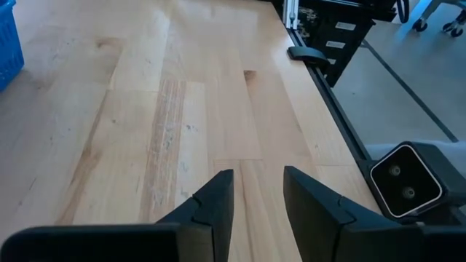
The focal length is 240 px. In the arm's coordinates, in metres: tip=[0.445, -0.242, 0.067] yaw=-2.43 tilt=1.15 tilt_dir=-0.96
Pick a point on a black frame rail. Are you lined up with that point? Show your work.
Black frame rail: at (320, 80)
Going straight down, the gripper lands at: (229, 231)
Error right in the picture ≈ 0.114 m
Error up in the picture ≈ 0.198 m
Picture right, in the arm's axes = (cos(yaw), sin(yaw)) = (cos(-2.43), sin(-2.43)) = (-0.757, -0.653)
Picture up, in the arm's axes = (-sin(yaw), cos(yaw)) = (0.653, -0.757)
Move = error right · picture right + error up · picture up = 0.114 · (-0.757, -0.653) + 0.198 · (0.653, -0.757) = (0.043, -0.224) m
New position = tip + move = (0.445, -0.242) + (0.043, -0.224) = (0.488, -0.466) m
Length of the move = √(0.043² + (-0.224)²) = 0.228 m
Lined up (within 0.02 m)? 0.228 ≥ 0.02, so no
